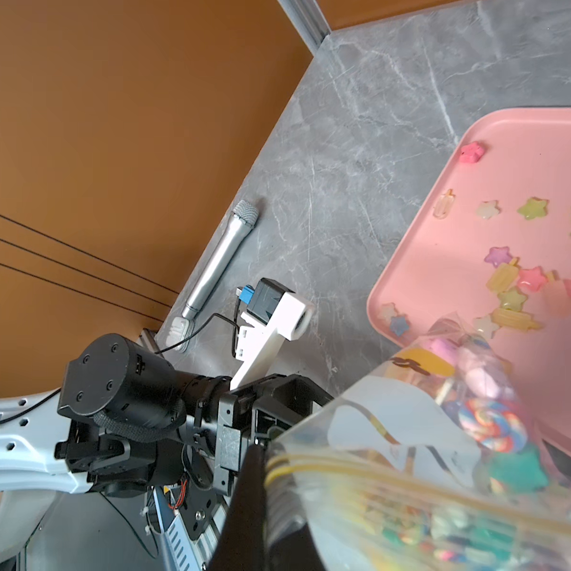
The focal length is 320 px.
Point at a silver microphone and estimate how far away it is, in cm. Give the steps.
Pixel: (245, 215)
Endpoints: (191, 319), (250, 204)
Span in the image = √((250 − 191)² + (319 − 204)²) = 129 px
Physical span ≈ 22.8 cm
Distance = focal length × physical span / span in the image = 320 × 22.8 / 129 = 56.6 cm
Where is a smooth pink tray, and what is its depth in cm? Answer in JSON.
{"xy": [562, 155], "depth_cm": 30.8}
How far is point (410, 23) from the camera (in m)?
0.514
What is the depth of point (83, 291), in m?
0.633
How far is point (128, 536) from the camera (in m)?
0.522
